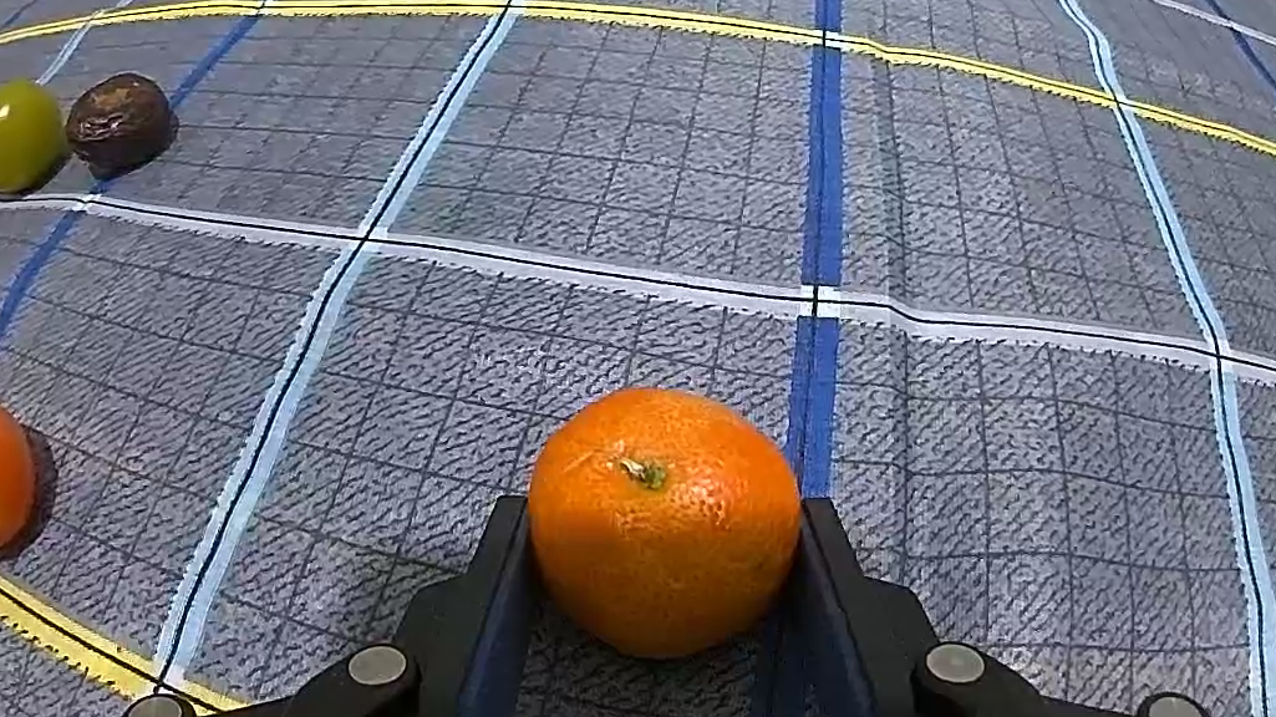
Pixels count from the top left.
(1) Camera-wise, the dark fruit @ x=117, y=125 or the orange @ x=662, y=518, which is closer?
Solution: It's the orange.
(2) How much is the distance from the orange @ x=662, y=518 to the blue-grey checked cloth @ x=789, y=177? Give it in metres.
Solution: Approximately 0.111 metres.
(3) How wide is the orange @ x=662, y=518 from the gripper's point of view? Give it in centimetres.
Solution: Best guess: 3.7 centimetres.
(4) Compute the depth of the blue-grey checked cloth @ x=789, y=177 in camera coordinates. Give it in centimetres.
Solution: Looks like 18.4 centimetres.
